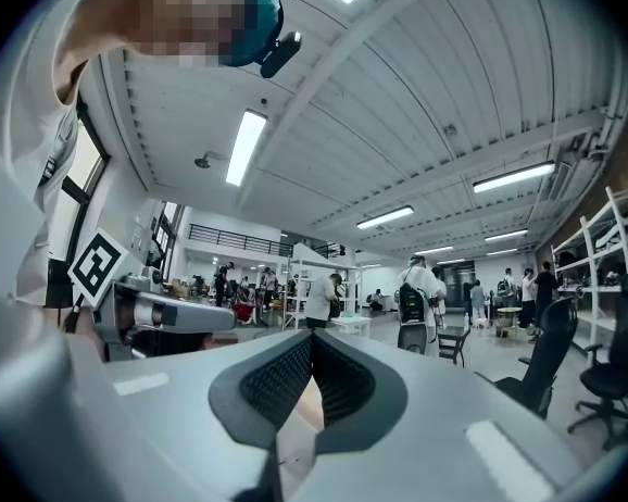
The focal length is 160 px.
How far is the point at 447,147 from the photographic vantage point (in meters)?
1.522

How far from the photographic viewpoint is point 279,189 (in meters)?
2.861

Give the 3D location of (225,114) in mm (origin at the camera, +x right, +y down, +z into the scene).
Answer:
(-968, -1490, 1374)

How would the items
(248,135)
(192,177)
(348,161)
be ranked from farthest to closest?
(192,177), (348,161), (248,135)

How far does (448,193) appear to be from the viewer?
2.446 meters

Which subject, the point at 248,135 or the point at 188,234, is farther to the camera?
the point at 188,234

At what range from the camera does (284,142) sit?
5.995 ft

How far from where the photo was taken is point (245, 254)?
5982 mm

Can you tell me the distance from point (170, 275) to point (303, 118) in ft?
25.354

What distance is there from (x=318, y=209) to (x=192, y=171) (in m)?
2.526

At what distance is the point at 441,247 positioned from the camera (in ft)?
14.002

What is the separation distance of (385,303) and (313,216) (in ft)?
14.813

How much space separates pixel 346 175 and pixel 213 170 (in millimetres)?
2125

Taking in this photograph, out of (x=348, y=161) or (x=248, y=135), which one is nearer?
(x=248, y=135)

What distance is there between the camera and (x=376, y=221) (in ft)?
9.946

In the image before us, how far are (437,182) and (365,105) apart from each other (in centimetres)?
146.3

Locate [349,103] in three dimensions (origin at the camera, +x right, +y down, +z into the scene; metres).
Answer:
(0.339, -1.435, 1.276)

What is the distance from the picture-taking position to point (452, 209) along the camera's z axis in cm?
289.8

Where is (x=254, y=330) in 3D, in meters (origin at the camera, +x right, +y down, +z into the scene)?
(-1.270, 1.708, 3.221)

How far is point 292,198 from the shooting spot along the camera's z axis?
3.134 meters

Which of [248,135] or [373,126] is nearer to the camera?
[248,135]

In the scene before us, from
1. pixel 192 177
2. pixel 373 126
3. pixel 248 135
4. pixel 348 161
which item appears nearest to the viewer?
pixel 248 135

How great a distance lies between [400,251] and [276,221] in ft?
13.940
